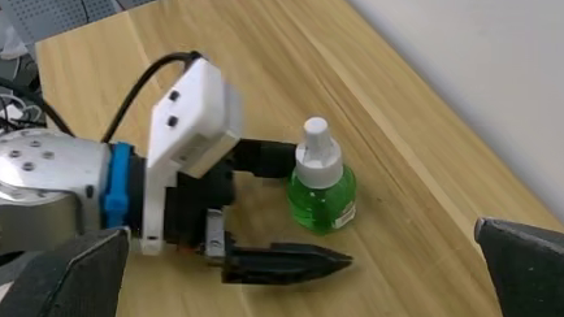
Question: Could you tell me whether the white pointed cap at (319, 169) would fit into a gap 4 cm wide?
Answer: yes

